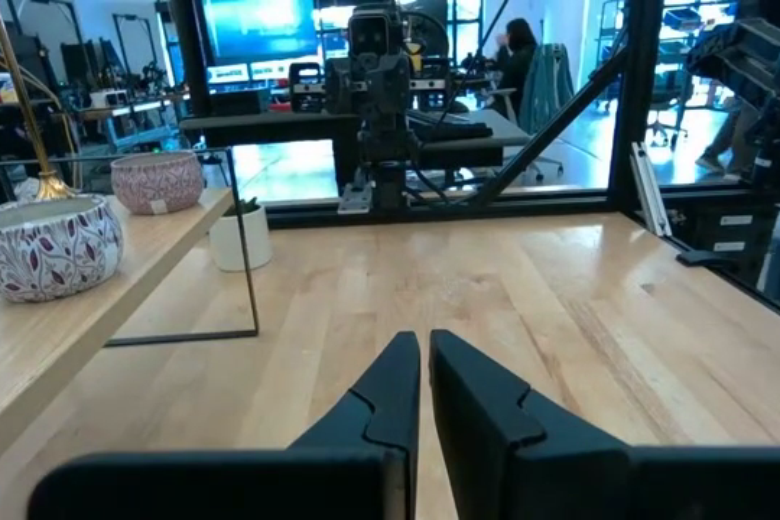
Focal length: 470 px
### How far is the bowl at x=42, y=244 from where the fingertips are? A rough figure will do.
17cm.

